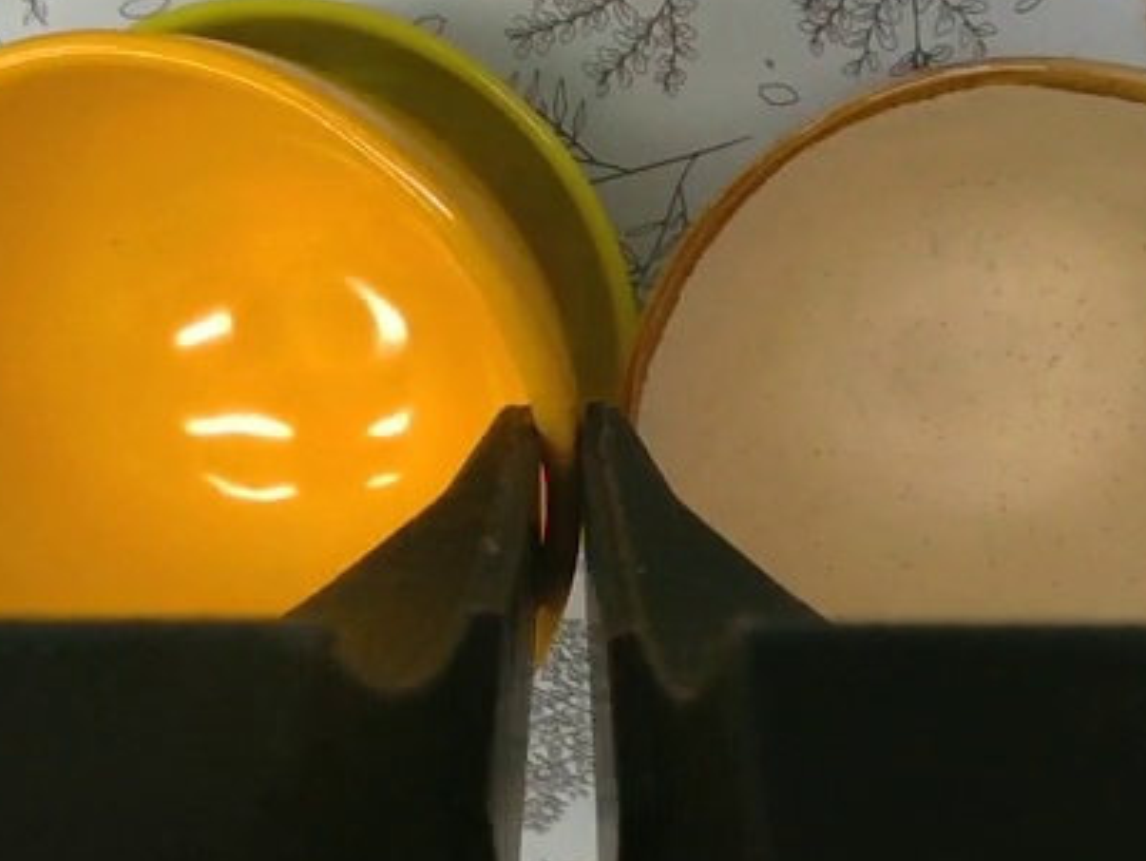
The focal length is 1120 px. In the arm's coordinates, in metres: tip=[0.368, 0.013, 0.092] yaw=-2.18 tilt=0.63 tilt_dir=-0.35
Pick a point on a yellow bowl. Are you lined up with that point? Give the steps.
Yellow bowl: at (163, 320)
Spot straight below the gripper: (563, 433)
Offset right in the image ≈ -0.073 m
Offset up in the image ≈ 0.004 m
Image right, in the arm's axes = (cos(yaw), sin(yaw)) = (cos(-2.18), sin(-2.18)) = (-0.572, -0.820)
Image up, in the arm's axes = (-sin(yaw), cos(yaw)) = (0.820, -0.572)
Move = offset right * image right + offset up * image up = -0.073 * (-0.572, -0.820) + 0.004 * (0.820, -0.572) = (0.045, 0.058) m
New position = tip + move = (0.368, 0.013) + (0.045, 0.058) = (0.413, 0.071) m
Length of the move = sqrt(0.045^2 + 0.058^2) = 0.073 m
Lined up (within 0.02 m)? 0.073 >= 0.02, so no
